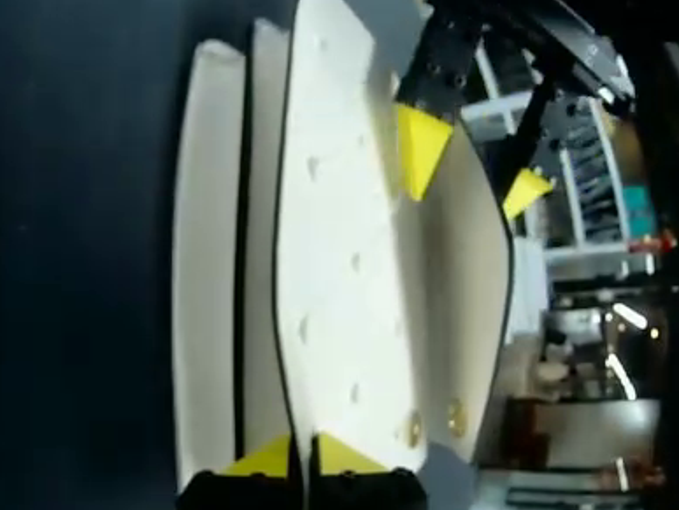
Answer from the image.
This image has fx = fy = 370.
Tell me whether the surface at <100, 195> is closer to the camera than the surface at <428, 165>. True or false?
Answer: true
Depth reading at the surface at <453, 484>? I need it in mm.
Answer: about 349 millimetres
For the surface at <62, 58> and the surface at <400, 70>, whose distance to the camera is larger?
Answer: the surface at <400, 70>
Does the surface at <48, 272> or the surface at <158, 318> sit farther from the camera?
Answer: the surface at <158, 318>
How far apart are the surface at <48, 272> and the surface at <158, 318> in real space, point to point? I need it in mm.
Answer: about 40 millimetres
